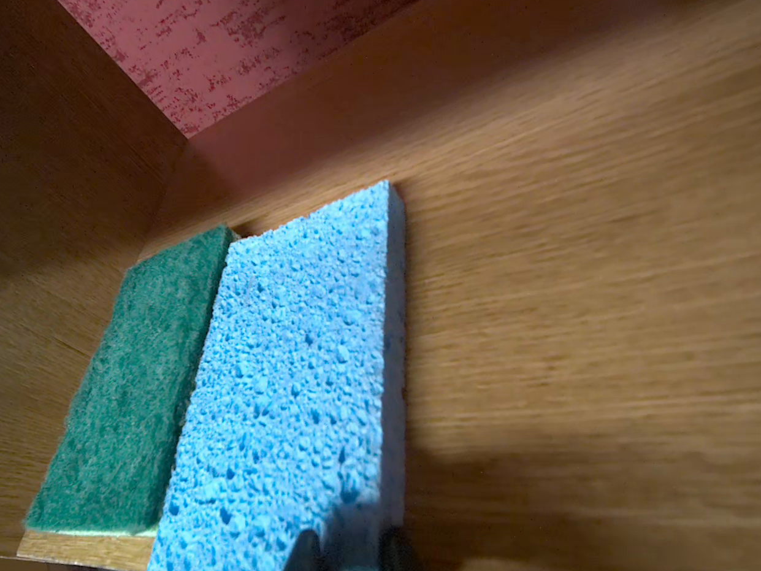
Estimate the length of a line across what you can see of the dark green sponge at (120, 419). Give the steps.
Actual size ≈ 11.2 cm
Edge pixels: (89, 532), (169, 248)
Size in the image = √((169 − 89)² + (532 − 248)²) = 295 px
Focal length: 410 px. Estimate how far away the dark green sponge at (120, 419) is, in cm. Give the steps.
Distance = focal length × actual size ÷ size in the image = 410 × 11.2 ÷ 295 = 15.6 cm
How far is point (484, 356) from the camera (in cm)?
11.2
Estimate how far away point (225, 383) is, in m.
0.135
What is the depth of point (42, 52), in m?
0.221
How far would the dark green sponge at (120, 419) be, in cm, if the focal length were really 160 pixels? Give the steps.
Distance = focal length × actual size ÷ size in the image = 160 × 11.2 ÷ 295 = 6.1 cm
